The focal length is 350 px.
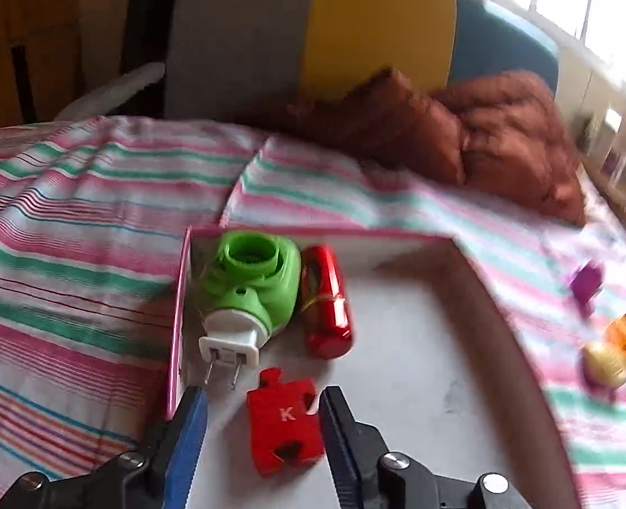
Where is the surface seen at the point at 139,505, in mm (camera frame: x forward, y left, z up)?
(52, 36, -53)

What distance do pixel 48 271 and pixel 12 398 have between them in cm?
10.0

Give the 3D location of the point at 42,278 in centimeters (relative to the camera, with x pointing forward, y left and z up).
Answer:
(18.5, 18.5, -1.0)

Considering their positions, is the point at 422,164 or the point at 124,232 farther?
the point at 422,164

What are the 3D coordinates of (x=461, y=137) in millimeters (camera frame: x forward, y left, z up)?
(387, -188, 150)

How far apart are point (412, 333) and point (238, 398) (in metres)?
0.110

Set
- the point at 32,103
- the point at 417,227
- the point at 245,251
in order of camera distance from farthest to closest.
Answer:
the point at 32,103 > the point at 417,227 > the point at 245,251

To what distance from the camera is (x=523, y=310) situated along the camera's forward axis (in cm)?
24.7

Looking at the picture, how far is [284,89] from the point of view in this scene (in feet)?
2.731

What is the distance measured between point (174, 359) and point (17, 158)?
1.231 ft

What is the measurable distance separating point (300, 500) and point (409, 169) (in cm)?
34.1

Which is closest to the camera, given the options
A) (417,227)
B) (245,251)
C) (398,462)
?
(398,462)

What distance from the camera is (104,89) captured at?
591 mm

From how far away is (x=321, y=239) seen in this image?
0.712 feet

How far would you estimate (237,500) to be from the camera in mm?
112

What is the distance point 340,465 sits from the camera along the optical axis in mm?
77

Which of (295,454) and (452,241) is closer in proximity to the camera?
(295,454)

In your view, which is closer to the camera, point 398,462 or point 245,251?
point 398,462

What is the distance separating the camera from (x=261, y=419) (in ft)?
0.421

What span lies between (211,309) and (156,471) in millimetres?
95

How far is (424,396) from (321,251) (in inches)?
3.97

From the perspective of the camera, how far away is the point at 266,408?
0.434ft

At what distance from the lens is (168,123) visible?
395 millimetres
